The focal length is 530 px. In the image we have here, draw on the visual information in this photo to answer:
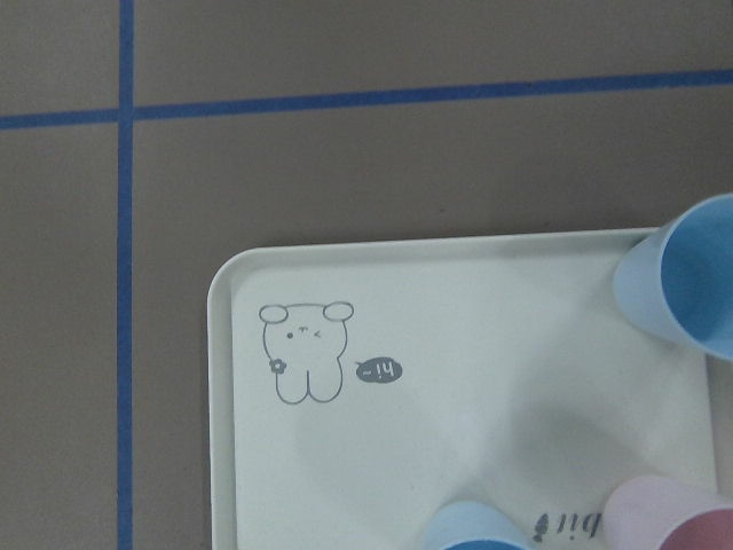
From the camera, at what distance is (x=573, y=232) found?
1.023ft

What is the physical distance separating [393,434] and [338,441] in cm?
3.4

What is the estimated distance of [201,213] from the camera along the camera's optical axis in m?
0.348

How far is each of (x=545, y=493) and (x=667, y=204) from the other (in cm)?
18.8

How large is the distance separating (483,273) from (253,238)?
147 mm

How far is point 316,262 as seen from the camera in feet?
1.101

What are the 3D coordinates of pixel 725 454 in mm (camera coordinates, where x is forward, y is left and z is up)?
(303, -205, -101)

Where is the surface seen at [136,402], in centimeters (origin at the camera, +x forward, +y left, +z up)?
(34.1, 14.8, -8.0)

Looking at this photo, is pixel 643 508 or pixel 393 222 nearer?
pixel 643 508

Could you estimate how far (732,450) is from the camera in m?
0.303

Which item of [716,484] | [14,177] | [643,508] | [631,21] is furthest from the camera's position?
[14,177]

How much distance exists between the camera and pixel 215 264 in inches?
13.56

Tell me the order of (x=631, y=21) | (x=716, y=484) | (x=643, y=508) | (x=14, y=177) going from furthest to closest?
(x=14, y=177) → (x=631, y=21) → (x=716, y=484) → (x=643, y=508)

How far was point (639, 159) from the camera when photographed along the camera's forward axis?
1.072 feet

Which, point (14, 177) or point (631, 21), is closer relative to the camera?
point (631, 21)

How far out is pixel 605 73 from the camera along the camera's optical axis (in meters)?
0.333

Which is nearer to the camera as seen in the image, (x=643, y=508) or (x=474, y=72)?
(x=643, y=508)

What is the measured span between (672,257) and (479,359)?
0.127 meters

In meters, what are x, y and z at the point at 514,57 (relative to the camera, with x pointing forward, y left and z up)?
(0.339, -0.094, 0.140)

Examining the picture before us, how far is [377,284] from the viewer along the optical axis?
33.2cm

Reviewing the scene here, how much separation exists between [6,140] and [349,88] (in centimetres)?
23.9

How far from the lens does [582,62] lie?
335 millimetres

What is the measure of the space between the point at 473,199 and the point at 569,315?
0.091m
